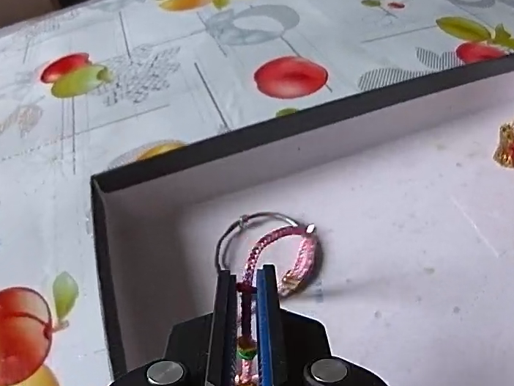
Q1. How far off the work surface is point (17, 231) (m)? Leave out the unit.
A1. 0.000

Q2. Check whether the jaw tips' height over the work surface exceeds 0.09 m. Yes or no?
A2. No.

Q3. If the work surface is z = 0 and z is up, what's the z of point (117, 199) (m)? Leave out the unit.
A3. 0.025

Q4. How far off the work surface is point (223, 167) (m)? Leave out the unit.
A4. 0.023

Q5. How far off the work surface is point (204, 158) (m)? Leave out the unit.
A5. 0.032

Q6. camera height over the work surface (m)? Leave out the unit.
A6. 0.180

